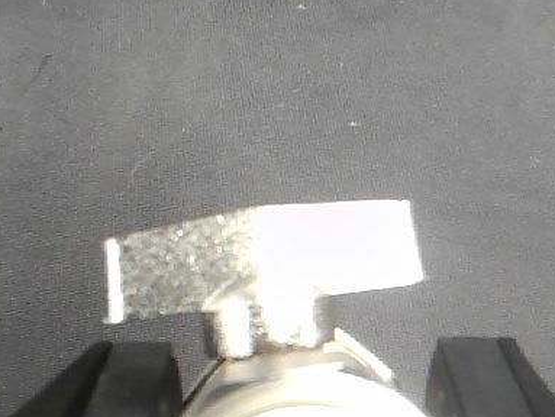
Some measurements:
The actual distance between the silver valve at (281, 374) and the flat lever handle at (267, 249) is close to 0.7 in.
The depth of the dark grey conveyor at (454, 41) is 21.2 in.
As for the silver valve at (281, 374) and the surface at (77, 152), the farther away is the surface at (77, 152).
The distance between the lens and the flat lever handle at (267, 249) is 4.2 in.
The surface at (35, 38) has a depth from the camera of 22.0 in.
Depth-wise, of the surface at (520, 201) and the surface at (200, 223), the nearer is the surface at (200, 223).
